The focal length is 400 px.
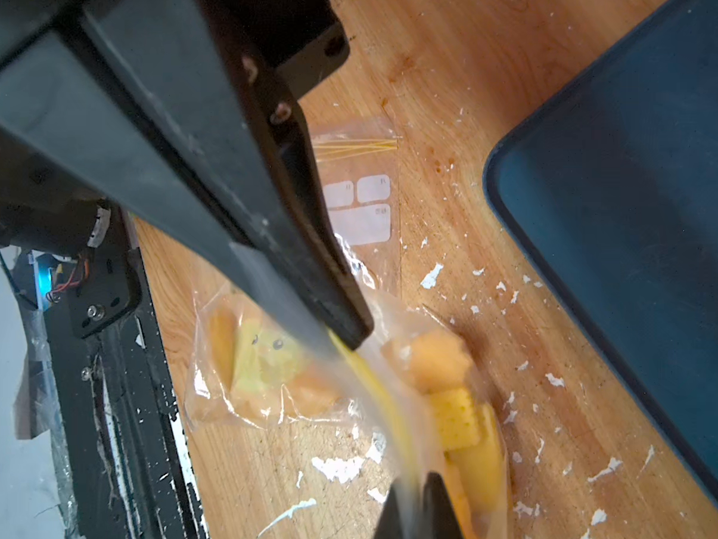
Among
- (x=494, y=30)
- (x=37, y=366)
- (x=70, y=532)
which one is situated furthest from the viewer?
(x=37, y=366)

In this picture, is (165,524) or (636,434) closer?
(636,434)

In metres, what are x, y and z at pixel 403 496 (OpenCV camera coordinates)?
(0.009, 0.039, 0.074)

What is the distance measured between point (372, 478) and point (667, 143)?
27.9cm

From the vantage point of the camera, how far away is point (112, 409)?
378 mm

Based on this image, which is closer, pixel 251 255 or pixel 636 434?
pixel 251 255

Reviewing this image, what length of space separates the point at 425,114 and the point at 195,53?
0.255 m

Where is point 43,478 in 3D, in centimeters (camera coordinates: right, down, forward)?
(-26.8, 16.9, 39.2)

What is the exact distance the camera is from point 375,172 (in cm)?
31.7

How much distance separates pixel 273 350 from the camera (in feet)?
1.049

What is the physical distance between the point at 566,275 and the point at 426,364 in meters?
0.105

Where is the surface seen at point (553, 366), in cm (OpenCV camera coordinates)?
(12.2, 5.7, 23.6)

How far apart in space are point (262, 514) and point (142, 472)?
11.8cm

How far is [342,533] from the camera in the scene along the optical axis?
76 millimetres

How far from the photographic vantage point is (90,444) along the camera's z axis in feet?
1.242

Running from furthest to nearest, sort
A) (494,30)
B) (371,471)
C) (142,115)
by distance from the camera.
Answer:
(494,30) > (371,471) > (142,115)

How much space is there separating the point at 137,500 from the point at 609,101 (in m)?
0.451

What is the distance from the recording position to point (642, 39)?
9.69 inches

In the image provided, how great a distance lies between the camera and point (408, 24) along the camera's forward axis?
0.333m

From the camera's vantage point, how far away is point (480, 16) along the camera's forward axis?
1.006ft

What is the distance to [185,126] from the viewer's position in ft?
0.271

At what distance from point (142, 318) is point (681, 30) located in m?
0.469
